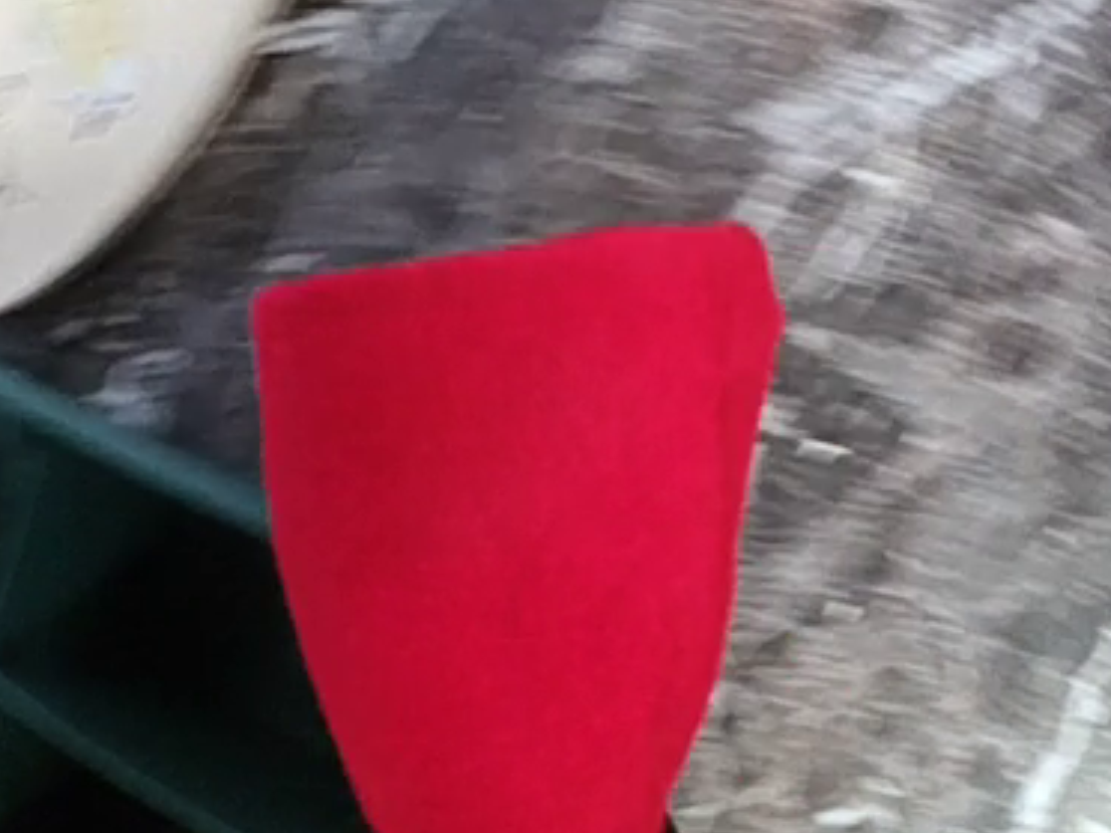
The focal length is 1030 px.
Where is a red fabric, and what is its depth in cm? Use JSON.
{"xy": [509, 434], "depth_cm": 6.8}
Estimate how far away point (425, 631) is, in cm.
6.9
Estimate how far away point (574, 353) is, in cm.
6.9
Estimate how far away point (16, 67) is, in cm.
30.1
